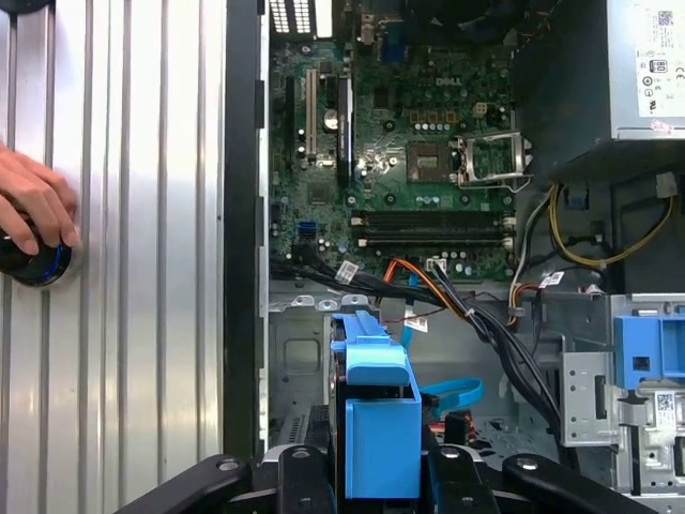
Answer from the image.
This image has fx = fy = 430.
<question>I want the one farther from the camera, point [447, 452] or point [333, 20].
(A) point [333, 20]
(B) point [447, 452]</question>
<answer>(A) point [333, 20]</answer>
<question>What's the straight distance from point [655, 193] over to point [447, 452]?
(A) 0.91 metres
(B) 0.38 metres
(C) 0.59 metres
(D) 0.25 metres</question>
<answer>(B) 0.38 metres</answer>
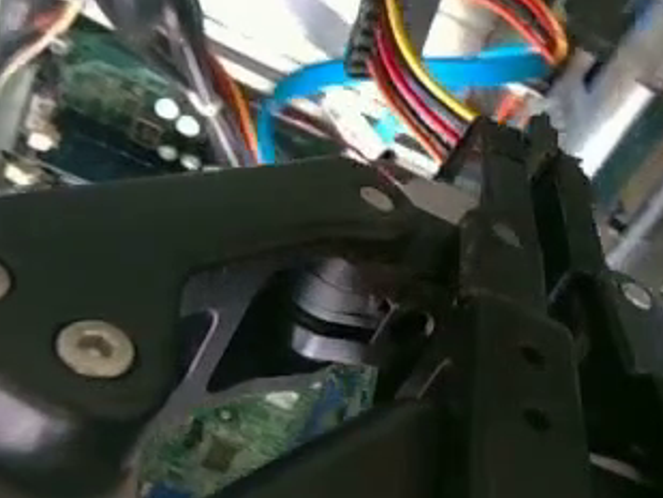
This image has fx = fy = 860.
<question>I want the one farther from the camera, point [31, 59] or point [576, 391].
(A) point [31, 59]
(B) point [576, 391]</question>
<answer>(A) point [31, 59]</answer>
<question>What's the straight distance from point [232, 361] over to point [37, 391]?
(A) 0.02 metres
(B) 0.04 metres
(C) 0.01 metres
(D) 0.08 metres</question>
<answer>(B) 0.04 metres</answer>
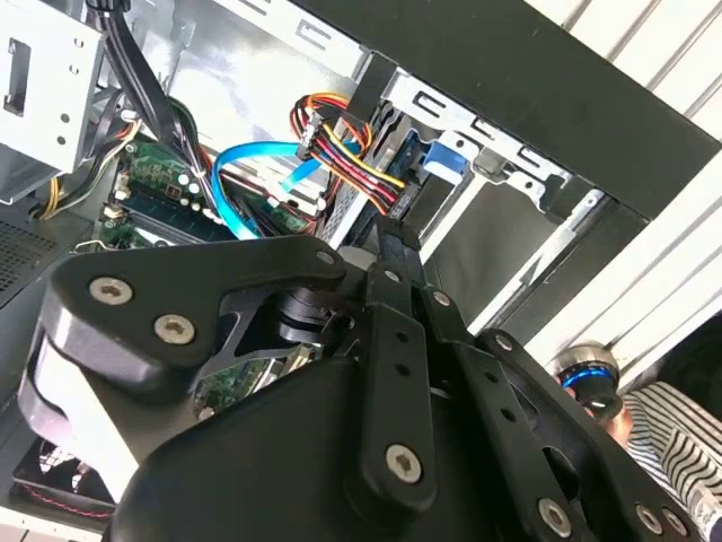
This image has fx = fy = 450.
<question>I want the one farther from the camera, point [385, 75] or point [71, 155].
(A) point [71, 155]
(B) point [385, 75]</question>
<answer>(A) point [71, 155]</answer>
<question>What's the straight distance from point [516, 303] over to point [38, 398]?
(A) 0.18 metres
(B) 0.37 metres</question>
<answer>(A) 0.18 metres</answer>
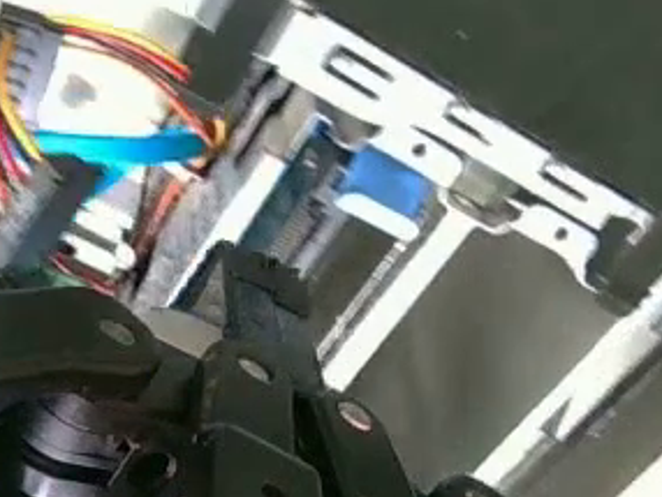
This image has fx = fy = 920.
<question>I want the one farther from the camera, point [207, 361] or point [619, 190].
(A) point [207, 361]
(B) point [619, 190]</question>
<answer>(B) point [619, 190]</answer>
<question>What's the straight distance from point [598, 181] over to point [343, 149]?
(A) 0.17 metres
(B) 0.09 metres
(C) 0.03 metres
(D) 0.05 metres</question>
<answer>(D) 0.05 metres</answer>
